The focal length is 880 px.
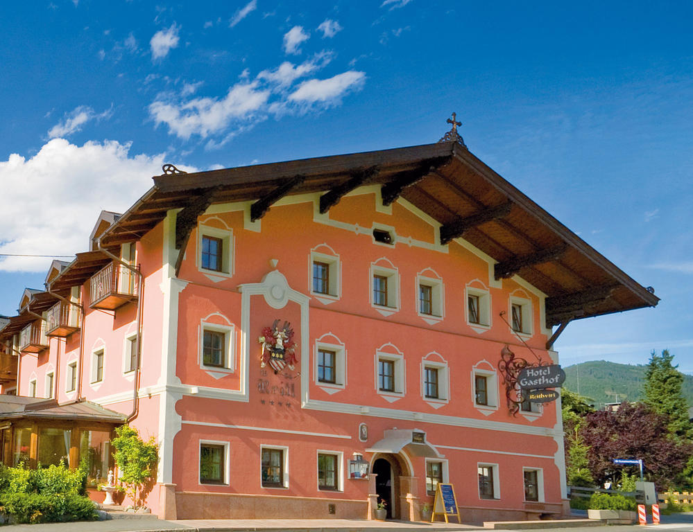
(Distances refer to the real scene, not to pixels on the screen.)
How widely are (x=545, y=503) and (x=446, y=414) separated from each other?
5.02m

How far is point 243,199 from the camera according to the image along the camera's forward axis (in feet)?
76.3

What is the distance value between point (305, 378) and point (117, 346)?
5.26m

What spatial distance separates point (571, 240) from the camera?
27031mm

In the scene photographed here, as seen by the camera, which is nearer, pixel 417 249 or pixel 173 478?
pixel 173 478

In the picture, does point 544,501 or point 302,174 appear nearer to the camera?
point 302,174

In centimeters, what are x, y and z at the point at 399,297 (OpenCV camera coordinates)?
(163, 96, 2670)

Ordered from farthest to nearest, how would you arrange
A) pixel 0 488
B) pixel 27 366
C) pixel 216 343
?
pixel 27 366, pixel 216 343, pixel 0 488

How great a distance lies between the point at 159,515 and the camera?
20.1 meters

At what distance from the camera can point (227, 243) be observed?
76.3 ft

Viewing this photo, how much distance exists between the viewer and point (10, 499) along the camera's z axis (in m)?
18.4

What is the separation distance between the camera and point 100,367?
82.7ft

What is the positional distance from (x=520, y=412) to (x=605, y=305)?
16.4 feet

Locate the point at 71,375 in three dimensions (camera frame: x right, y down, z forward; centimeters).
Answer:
(-870, 347, 2764)

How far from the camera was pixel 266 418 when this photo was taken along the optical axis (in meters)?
22.6

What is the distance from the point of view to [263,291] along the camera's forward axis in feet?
76.7

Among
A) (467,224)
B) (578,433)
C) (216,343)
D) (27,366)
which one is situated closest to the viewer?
(216,343)

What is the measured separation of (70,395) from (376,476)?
32.2ft

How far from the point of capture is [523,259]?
2872 cm

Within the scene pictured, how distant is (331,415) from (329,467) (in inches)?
54.9

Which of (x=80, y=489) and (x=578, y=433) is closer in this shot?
(x=80, y=489)

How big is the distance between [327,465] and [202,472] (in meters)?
3.88

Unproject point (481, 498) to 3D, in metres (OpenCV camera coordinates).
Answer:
(4.16, 7.16, 26.92)
